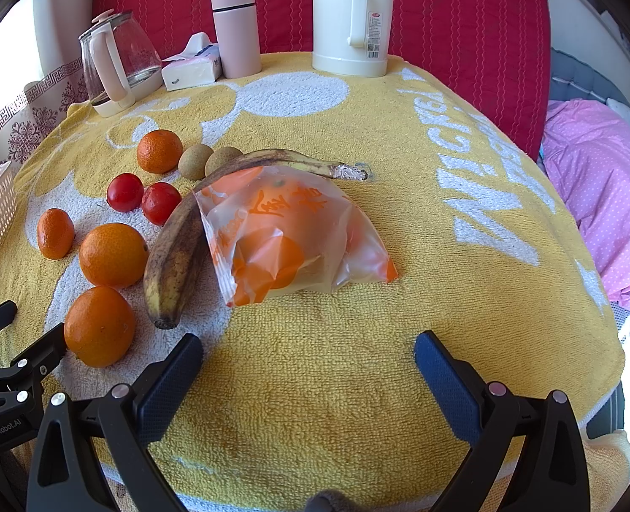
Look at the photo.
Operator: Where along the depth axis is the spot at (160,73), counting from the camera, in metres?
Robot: 0.321 m
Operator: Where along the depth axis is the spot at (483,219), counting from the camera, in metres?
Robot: 0.151 m
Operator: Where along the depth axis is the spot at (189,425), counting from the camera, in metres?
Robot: 0.081 m
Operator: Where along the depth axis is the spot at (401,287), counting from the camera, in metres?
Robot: 0.123 m
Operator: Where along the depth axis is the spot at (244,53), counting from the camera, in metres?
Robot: 0.293 m
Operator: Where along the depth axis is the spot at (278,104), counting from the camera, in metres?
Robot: 0.241 m
